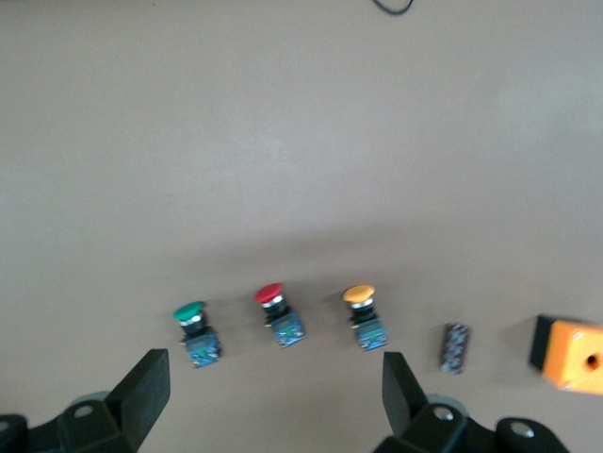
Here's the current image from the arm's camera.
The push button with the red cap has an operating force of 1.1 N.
Operator: Tell me the distance from the viewpoint to the spot at (298, 106). In m, please. Roughly is fine.
Robot: 0.47
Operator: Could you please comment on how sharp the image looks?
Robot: The image looks slightly soft, with fine details a little blurred.
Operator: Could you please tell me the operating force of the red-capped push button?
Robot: The operating force of the red-capped push button is 1.1 N.
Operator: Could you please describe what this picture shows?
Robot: Three push buttons with green, red and yellow caps sit in a loose row on a plain grey surface, with a small dark patterned piece and an orange and black object to their right, and black gripper fingers at the bottom edge.
Operator: Distance of the green button seen at (193, 330) from the lens in m? Roughly is fine.
Robot: 0.47
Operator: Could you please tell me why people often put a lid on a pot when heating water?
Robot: A lid keeps heat and steam in, so the water heats up faster and uses less energy.
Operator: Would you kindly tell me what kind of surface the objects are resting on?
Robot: They are resting on a plain, smooth grey surface.
Operator: I need to know if the orange block seen at (570, 352) is closer than 0.2 metres to the camera.
Robot: Nope.
Operator: The spot at (431, 274) is how far from the green button seen at (193, 330) in m? Roughly is fine.
Robot: 0.33
